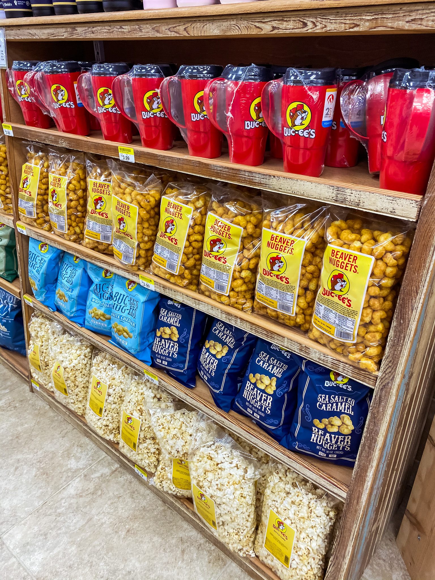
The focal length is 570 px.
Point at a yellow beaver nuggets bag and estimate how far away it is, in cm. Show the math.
Location: (360, 287)
Endpoints: (347, 356), (371, 221)
Size in pixels = sqrt((371 - 347)^2 + (356 - 221)^2) = 137 px
Physical size: about 26.7 cm
Distance from the camera = focal length * physical size / size in pixels = 570 * 26.7 / 137 = 111.1 cm
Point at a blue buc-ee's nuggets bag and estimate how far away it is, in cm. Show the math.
Location: (328, 414)
Endpoints: (322, 366), (332, 460)
Size in pixels = sqrt((332 - 322)^2 + (460 - 366)^2) = 95 px
Physical size: about 21.3 cm
Distance from the camera = focal length * physical size / size in pixels = 570 * 21.3 / 95 = 127.8 cm
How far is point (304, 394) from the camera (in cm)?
131.1
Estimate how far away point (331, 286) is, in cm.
113.1
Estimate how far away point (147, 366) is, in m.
1.67
